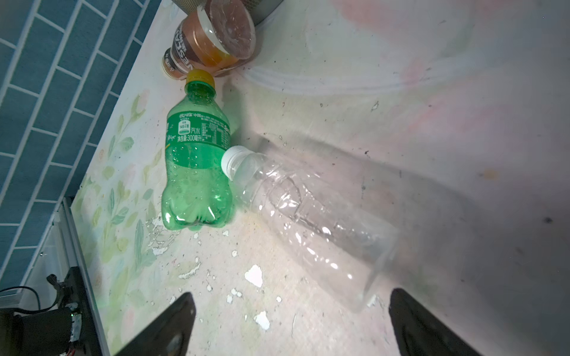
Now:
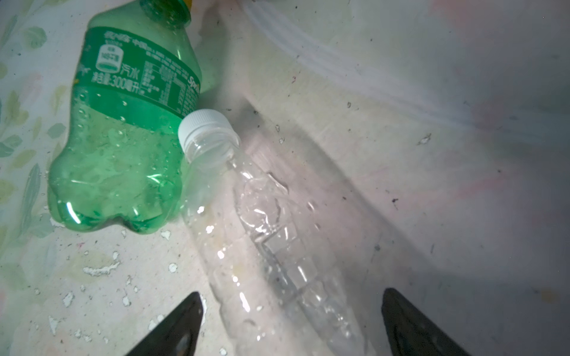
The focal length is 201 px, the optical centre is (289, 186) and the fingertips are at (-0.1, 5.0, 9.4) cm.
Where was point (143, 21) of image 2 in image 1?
[195, 103]
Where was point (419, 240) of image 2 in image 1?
[390, 171]
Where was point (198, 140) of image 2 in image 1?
[233, 165]
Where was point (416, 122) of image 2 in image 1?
[366, 98]
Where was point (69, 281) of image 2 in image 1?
[171, 289]
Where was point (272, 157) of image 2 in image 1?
[281, 158]
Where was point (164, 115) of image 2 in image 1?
[215, 150]
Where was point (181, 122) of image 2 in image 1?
[223, 155]
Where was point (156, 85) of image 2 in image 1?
[209, 134]
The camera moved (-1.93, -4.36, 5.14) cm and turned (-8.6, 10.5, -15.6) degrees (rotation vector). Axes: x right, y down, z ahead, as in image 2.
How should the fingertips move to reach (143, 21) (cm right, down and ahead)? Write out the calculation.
Same point in image 1: (195, 103)
Lens distortion: small, but non-square pixels can throw off triangulation
Depth by eye ~ 11.2 cm
Right of the camera ~ -8.2 cm
Down from the camera ~ -8.6 cm
From the fingertips = (right, down, depth) - fingertips = (-8.2, -8.6, 11.2) - (-0.1, 5.0, 9.4) = (-8.1, -13.6, 1.8) cm
Between the fingers? no
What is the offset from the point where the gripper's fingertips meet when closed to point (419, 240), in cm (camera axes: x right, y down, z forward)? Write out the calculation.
Same point in image 1: (390, 171)
Lens distortion: small
Without the rotation = (390, 171) rotated by (8.6, -10.5, 15.6) degrees = (353, 164)
Parallax in y = 164 - 240 = -76 px
Pixels from centre = 164 - 186 = -22 px
Depth = (focal length * move down - pixels from centre * move ahead) / parallax = (201 * (-4.36) - (-22) * 5.14) / (-76) = (-876.36 - (-113.08)) / (-76) = -763.28 / (-76) = 10.0 cm
Right of the camera ~ 6.4 cm
Down from the camera ~ 2.5 cm
From the fingertips = (right, down, depth) - fingertips = (6.4, 2.5, 10.0) - (-0.1, 5.0, 9.4) = (6.5, -2.5, 0.6) cm
Between the fingers? no
